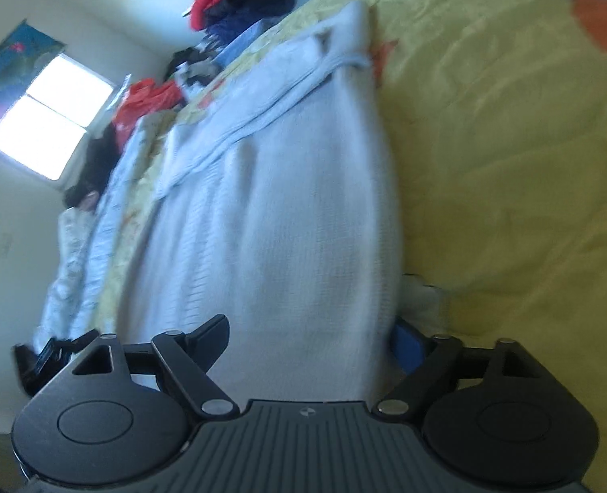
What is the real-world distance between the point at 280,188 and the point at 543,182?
20.4cm

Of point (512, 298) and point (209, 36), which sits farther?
point (209, 36)

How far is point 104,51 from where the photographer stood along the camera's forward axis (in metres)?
1.897

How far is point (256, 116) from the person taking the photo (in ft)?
1.134

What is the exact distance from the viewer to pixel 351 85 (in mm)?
227

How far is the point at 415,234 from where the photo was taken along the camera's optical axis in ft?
0.526

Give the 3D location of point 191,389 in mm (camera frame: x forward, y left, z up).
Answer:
(62, 27, -34)

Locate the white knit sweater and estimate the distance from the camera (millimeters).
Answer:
(294, 222), 227 millimeters

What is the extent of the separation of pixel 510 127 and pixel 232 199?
0.266 m

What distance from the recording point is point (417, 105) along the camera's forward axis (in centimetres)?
19.2

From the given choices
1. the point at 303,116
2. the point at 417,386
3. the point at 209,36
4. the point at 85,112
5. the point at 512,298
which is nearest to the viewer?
the point at 417,386

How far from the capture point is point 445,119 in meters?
0.172

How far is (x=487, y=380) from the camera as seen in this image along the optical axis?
0.195 ft

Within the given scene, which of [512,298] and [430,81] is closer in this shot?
[512,298]

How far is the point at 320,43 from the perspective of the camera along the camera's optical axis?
29.1 cm

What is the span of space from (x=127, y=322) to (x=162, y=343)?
16.08 inches

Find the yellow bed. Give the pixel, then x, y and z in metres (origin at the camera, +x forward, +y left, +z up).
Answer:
(511, 162), at (0.130, -0.114, 0.046)

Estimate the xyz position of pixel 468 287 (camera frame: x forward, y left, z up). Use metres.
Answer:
(0.128, -0.080, -0.020)

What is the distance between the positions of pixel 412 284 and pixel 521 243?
6.2 cm
